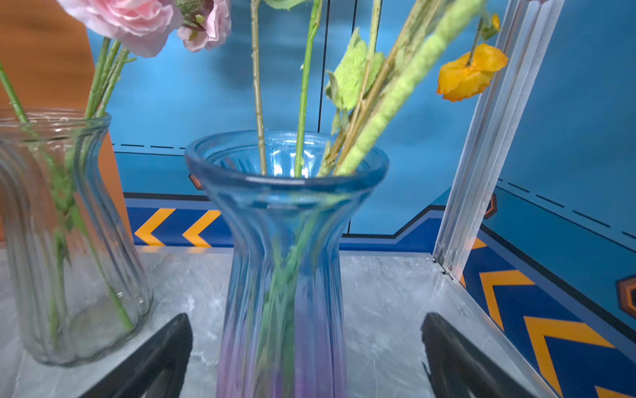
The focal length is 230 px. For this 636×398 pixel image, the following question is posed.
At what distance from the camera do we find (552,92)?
31.1cm

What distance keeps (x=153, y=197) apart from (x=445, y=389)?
0.461 metres

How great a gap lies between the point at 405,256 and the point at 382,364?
228 millimetres

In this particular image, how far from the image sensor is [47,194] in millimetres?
179

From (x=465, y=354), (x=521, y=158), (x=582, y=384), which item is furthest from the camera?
(x=521, y=158)

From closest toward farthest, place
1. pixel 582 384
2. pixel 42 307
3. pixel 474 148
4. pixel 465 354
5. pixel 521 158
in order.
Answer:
pixel 465 354
pixel 42 307
pixel 582 384
pixel 521 158
pixel 474 148

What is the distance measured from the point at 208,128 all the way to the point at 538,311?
52.4 centimetres

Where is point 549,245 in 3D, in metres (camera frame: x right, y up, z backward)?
(0.292, -0.055, -0.310)

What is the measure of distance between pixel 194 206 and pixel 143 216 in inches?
3.66

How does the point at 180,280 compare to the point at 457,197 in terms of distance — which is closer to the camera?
the point at 180,280

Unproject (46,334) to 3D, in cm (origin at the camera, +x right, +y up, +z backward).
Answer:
(-26.8, -12.4, -22.0)

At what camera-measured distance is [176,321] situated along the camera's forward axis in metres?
0.085

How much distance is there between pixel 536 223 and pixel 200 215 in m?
0.514

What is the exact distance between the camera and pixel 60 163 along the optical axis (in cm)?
17.4

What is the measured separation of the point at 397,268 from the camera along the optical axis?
41.3 centimetres

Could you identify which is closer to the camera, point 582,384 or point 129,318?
point 129,318

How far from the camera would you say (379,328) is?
0.302 m

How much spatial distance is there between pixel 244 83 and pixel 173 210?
0.243 meters

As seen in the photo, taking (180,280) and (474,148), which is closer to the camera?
(180,280)

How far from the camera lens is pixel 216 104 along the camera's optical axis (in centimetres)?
35.4

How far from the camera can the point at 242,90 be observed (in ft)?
1.155

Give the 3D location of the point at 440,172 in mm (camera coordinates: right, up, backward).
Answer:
(225, 46, -439)

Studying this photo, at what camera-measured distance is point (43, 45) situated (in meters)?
0.298
